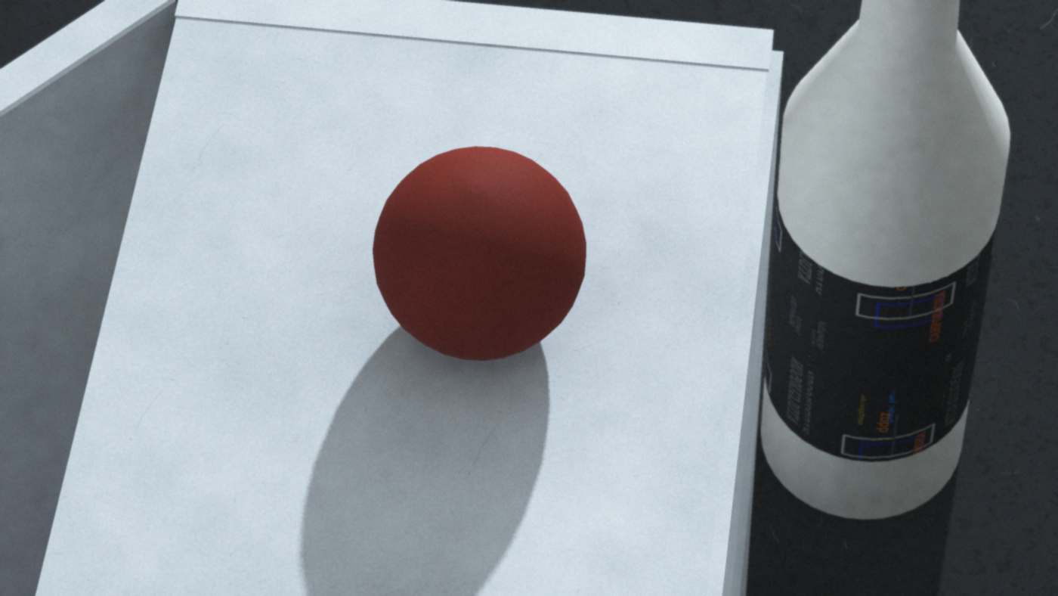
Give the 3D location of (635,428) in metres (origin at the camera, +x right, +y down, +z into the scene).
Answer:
(0.028, 0.035, 0.914)

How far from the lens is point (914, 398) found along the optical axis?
121.7 cm

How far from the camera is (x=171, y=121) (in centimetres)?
97.6

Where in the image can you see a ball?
(479, 252)

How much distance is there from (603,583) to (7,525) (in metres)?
0.303

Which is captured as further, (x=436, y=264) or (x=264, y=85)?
(x=264, y=85)

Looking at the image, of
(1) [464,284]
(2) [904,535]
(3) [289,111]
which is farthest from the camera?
(2) [904,535]

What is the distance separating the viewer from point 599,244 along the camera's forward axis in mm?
948

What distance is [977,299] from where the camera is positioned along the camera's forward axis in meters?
1.193

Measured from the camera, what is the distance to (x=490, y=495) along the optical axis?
35.52 inches

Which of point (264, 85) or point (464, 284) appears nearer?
point (464, 284)

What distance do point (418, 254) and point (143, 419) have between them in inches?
3.59

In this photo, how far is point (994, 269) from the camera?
134.4cm

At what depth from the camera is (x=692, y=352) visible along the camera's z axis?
0.927 meters

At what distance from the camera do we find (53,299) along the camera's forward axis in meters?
1.057

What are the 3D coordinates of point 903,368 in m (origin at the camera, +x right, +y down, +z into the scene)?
(0.131, 0.025, 1.198)

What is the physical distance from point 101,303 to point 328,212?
14.6 centimetres

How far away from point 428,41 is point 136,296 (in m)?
0.118
